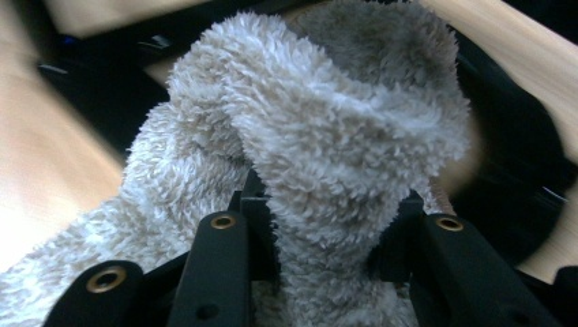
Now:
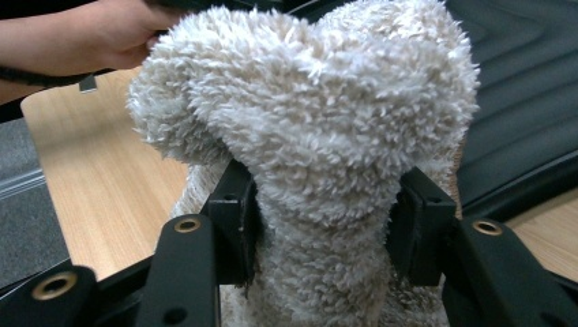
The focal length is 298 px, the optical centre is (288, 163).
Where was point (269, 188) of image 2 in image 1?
moved
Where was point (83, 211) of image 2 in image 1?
out of view
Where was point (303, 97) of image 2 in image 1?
moved
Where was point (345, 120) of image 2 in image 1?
moved
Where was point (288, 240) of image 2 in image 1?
moved
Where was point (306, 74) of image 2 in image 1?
moved
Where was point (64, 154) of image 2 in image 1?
out of view
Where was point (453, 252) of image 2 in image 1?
on the gripper
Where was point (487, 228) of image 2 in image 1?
on the gripper
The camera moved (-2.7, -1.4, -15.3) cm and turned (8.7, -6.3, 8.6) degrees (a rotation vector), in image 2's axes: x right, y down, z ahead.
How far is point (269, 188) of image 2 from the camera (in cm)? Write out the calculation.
In image 1: it moved, so can't triangulate
Depth ≈ 7.9 cm
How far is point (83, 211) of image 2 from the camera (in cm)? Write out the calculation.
In image 1: out of view, so can't triangulate
Depth ≈ 27.3 cm
